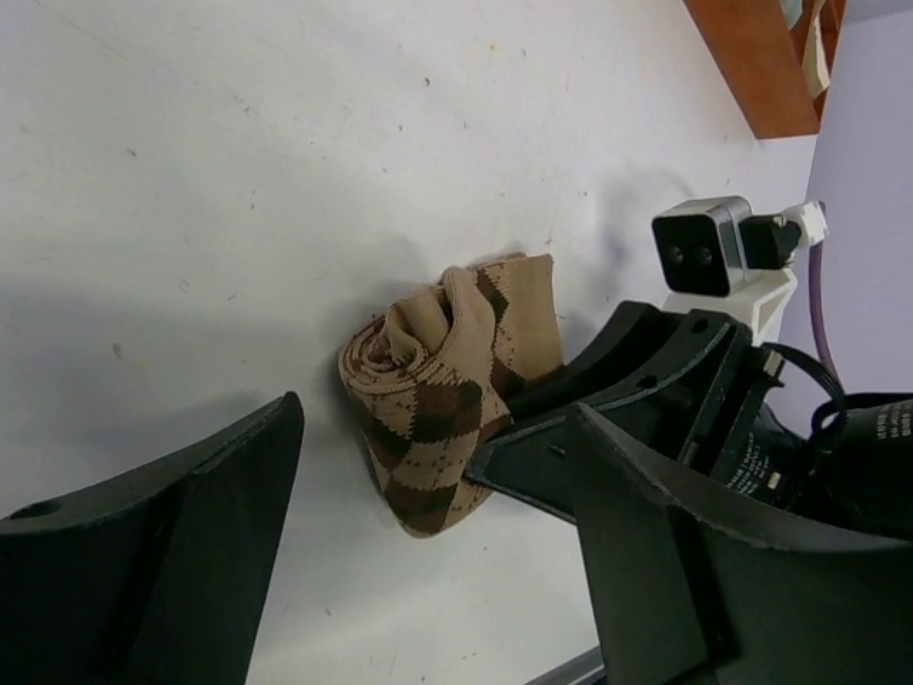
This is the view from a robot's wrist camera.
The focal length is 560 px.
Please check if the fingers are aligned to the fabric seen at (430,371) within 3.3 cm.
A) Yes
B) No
A) Yes
